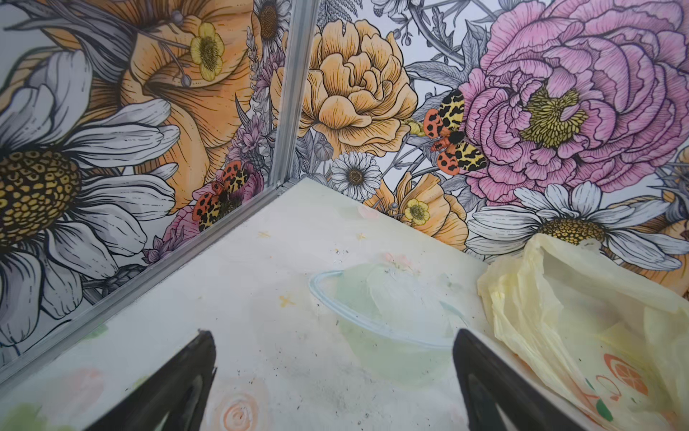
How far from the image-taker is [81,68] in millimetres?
223

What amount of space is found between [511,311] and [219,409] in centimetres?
41.4

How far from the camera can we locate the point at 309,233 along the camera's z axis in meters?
0.478

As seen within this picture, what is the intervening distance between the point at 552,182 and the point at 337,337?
0.477 m

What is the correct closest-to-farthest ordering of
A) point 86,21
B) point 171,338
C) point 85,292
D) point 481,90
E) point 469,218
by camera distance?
point 86,21
point 171,338
point 85,292
point 481,90
point 469,218

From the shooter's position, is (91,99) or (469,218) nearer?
(91,99)

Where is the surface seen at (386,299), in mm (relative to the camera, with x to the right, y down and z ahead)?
(83, 142, 401)

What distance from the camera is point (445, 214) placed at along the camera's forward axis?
558 mm

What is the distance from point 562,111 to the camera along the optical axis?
0.414 m

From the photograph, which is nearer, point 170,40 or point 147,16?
point 147,16

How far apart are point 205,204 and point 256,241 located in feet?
0.393

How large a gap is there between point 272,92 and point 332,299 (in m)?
0.400

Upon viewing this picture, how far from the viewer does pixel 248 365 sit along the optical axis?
0.274 metres

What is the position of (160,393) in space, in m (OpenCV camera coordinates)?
(-0.046, 0.045, 0.063)

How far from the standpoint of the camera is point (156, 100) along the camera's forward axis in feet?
0.971

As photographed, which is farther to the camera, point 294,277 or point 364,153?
point 364,153

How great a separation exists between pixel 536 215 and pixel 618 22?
11.87 inches

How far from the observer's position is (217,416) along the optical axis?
0.769 feet

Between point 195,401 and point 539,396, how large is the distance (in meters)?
0.100

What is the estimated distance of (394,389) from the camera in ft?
0.971

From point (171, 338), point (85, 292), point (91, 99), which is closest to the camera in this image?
point (91, 99)

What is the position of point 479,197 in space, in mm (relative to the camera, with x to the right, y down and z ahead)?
(306, -20, 516)

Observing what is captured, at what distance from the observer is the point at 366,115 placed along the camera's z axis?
53.4cm
